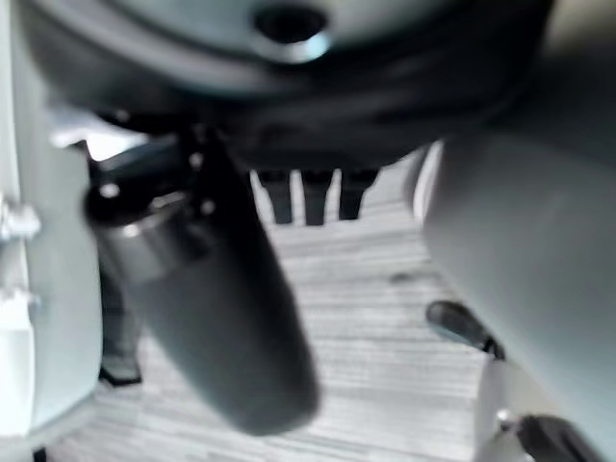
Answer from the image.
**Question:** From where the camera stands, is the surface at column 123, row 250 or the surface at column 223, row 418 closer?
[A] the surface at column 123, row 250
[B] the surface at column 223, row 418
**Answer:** [A]

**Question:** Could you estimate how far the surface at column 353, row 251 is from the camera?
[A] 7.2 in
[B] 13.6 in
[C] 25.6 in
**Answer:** [C]

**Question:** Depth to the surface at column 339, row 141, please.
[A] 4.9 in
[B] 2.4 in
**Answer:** [B]

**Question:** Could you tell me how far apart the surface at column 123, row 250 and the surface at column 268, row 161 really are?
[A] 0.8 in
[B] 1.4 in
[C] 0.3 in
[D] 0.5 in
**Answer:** [B]

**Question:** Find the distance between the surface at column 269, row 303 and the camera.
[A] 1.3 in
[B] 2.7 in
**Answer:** [B]

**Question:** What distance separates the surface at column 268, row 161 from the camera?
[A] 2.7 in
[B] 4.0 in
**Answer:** [A]

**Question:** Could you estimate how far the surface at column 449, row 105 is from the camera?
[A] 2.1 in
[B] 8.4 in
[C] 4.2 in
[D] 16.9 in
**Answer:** [A]

